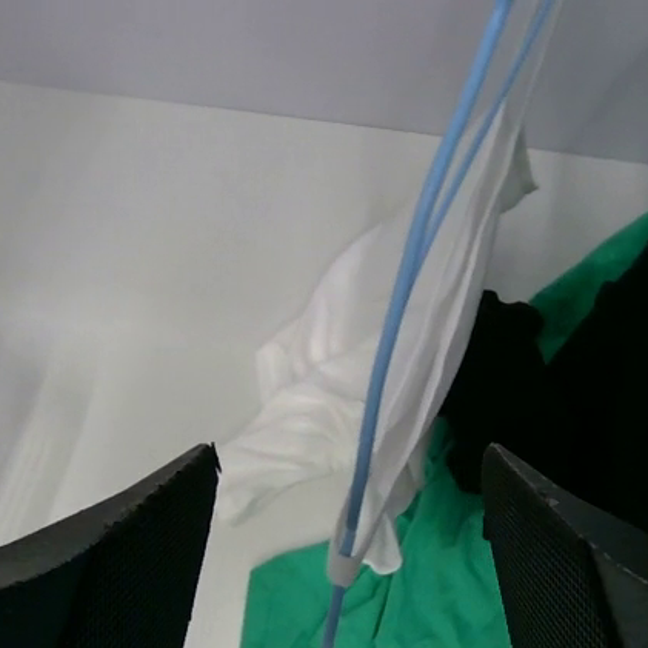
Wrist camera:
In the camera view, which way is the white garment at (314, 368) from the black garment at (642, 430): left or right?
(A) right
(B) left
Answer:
B
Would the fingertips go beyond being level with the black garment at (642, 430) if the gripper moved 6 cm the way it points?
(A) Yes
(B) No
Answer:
B
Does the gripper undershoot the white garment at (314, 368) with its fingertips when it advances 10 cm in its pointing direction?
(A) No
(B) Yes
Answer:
B
